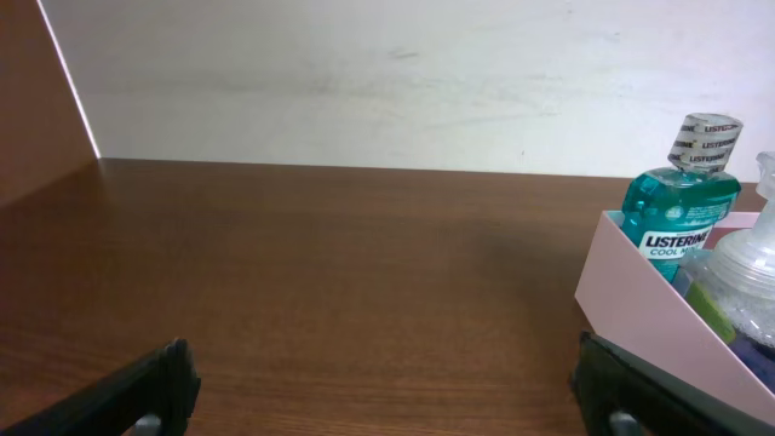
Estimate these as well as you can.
The distance from the fingertips to the teal bottle is 0.271 meters.
